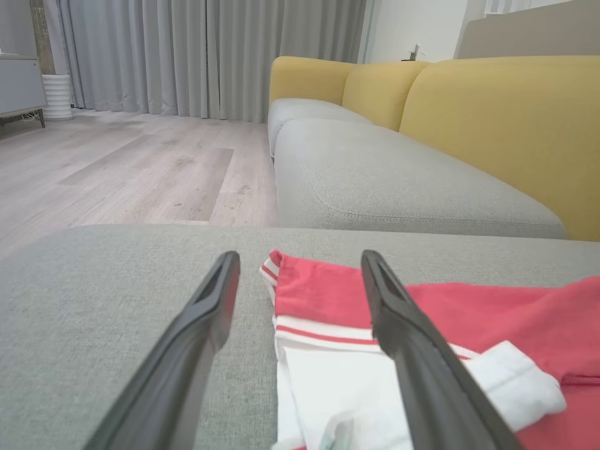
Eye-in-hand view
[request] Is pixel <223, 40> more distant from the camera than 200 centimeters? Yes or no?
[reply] Yes.
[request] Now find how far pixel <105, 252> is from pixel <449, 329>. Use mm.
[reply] Roughly 310 millimeters.
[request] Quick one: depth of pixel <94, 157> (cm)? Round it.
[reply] Roughly 175 centimeters.
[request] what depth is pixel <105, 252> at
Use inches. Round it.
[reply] Roughly 12 inches.
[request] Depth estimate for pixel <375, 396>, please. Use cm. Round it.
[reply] Roughly 15 centimeters.
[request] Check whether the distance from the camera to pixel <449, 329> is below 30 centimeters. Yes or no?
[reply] Yes.
